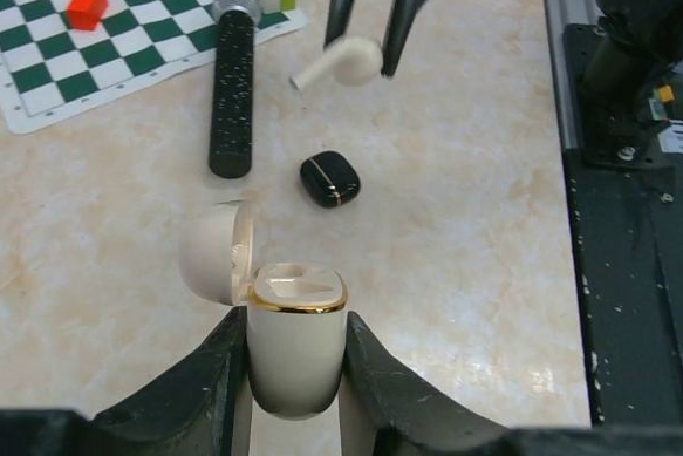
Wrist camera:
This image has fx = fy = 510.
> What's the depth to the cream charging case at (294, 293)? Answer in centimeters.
Its depth is about 11.1cm.
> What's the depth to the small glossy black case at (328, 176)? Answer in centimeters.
Its depth is about 43.2cm.
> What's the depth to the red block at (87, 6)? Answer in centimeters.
Its depth is about 55.1cm.
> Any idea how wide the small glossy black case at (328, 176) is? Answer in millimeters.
Looks like 44mm.
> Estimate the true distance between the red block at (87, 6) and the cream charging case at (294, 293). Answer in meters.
That's roughly 0.571m.
